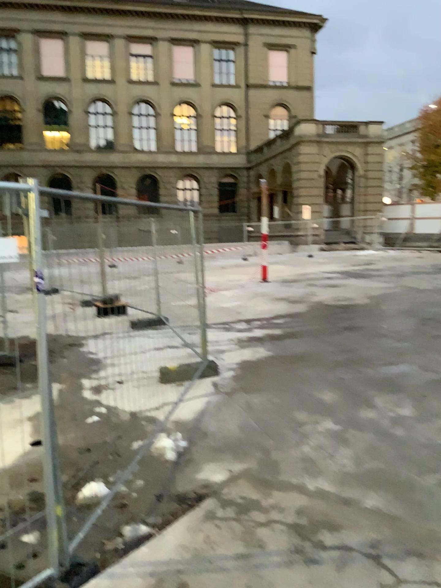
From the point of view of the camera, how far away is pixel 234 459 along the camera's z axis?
12.3ft

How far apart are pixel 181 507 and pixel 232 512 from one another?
33 centimetres

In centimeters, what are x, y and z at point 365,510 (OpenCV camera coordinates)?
(88, 134, 294)

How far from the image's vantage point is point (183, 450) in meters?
3.96

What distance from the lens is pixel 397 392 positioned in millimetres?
4887

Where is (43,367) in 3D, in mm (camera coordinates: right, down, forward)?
(-797, 363, 2213)

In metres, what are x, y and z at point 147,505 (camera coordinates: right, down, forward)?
(-0.46, 1.40, 3.13)

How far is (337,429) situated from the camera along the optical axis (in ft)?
13.6

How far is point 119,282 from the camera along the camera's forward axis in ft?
10.3

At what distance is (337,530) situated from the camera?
273 centimetres

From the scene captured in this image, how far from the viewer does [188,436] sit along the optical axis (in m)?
4.21

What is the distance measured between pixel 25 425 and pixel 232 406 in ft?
6.58

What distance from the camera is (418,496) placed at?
3.09 m

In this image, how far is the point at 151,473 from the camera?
360 cm
